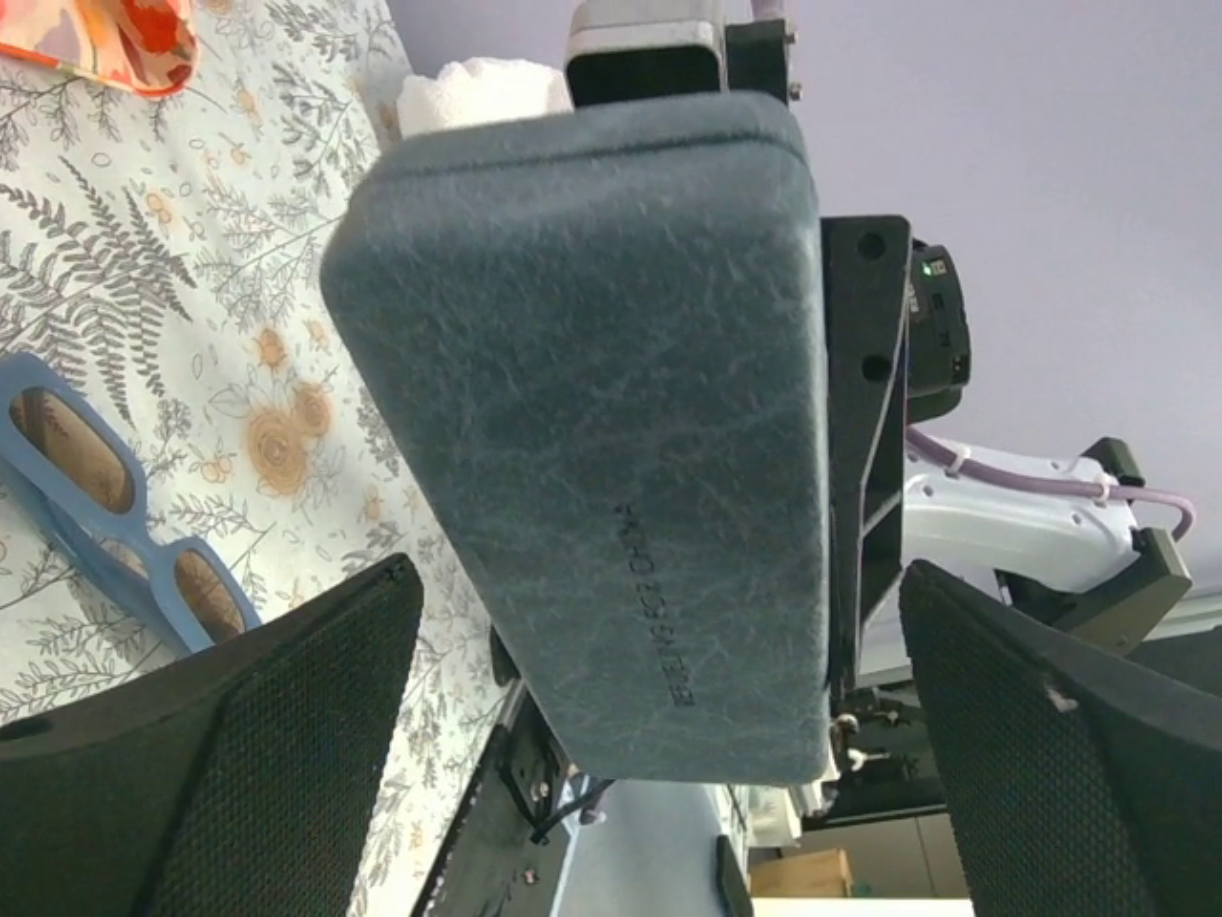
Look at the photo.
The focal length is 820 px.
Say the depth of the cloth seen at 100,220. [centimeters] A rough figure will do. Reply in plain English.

From where the picture was taken, the cloth seen at 100,220 is about 34 cm away.

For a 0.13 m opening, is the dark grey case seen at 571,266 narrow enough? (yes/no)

yes

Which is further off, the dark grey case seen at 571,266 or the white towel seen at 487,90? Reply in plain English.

In terms of distance to the camera, between the dark grey case seen at 571,266 and the white towel seen at 487,90 the larger belongs to the white towel.

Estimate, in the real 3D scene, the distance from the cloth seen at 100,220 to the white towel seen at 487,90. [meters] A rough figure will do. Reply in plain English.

The cloth seen at 100,220 and the white towel seen at 487,90 are 0.34 m apart.

